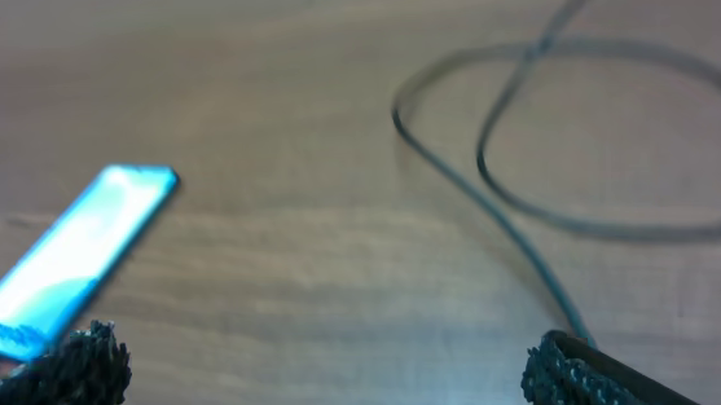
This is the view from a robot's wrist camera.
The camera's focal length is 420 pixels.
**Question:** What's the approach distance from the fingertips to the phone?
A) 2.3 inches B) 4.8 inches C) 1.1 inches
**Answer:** B)

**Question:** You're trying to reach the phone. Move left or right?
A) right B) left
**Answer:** B)

